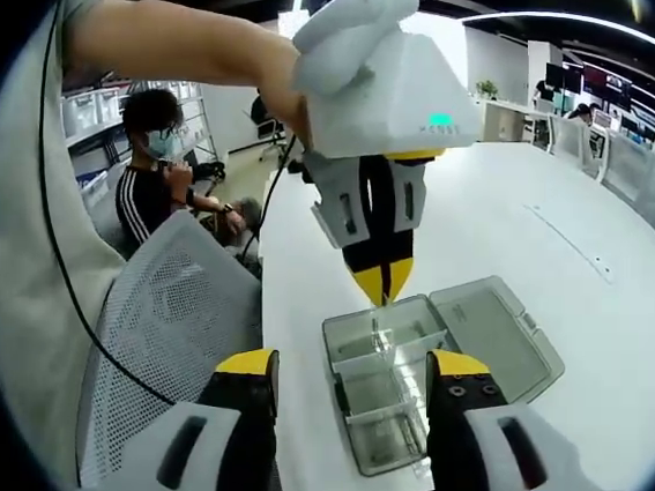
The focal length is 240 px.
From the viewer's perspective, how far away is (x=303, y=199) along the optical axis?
56.8 cm

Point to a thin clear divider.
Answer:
[380,324]

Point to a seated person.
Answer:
(157, 171)

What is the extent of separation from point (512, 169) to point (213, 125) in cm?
436.9

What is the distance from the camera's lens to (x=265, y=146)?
3971mm

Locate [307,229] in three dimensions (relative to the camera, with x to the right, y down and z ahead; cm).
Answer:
(-3.7, -3.1, 46.3)

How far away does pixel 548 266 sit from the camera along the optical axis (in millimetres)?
281

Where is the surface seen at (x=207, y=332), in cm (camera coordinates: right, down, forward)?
(-14.1, 10.0, 24.8)

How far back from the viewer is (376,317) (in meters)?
0.251

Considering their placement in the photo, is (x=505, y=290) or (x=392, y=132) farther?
(x=505, y=290)

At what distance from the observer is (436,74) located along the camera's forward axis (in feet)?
0.220

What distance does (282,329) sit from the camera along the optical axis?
295mm

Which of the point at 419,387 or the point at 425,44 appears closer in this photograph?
the point at 425,44

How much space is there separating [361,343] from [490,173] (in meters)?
0.611

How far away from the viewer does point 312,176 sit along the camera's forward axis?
139 millimetres

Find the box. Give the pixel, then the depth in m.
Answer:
[385, 385], 0.217 m

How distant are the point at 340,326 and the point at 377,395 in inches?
3.33

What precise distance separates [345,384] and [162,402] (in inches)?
7.30

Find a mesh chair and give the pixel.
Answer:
(163, 310)

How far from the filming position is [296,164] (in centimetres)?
73.3
